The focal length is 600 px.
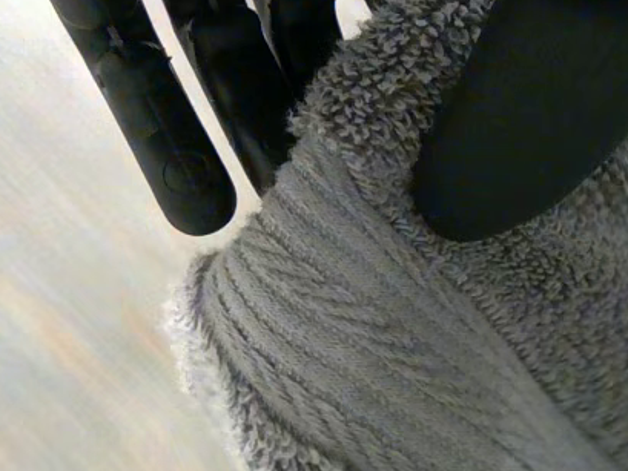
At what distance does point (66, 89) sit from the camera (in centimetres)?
56.3

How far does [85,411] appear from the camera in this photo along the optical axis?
20.51 inches

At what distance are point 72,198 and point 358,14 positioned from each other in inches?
12.68

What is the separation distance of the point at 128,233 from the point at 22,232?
8.8 cm

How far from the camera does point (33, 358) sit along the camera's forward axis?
52.5cm

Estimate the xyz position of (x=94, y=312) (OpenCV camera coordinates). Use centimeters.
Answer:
(-18.6, 6.5, 53.4)

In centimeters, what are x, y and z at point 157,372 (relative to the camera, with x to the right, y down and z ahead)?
(-13.2, 11.6, 52.9)

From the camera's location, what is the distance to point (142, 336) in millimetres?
533

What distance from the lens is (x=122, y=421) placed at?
0.521m

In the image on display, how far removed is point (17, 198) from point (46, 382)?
0.160m

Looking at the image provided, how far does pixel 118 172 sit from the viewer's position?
554 millimetres

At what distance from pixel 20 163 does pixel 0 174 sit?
0.061 ft

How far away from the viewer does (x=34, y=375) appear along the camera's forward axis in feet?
1.717

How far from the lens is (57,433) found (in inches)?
20.36

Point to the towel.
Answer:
(613,396)
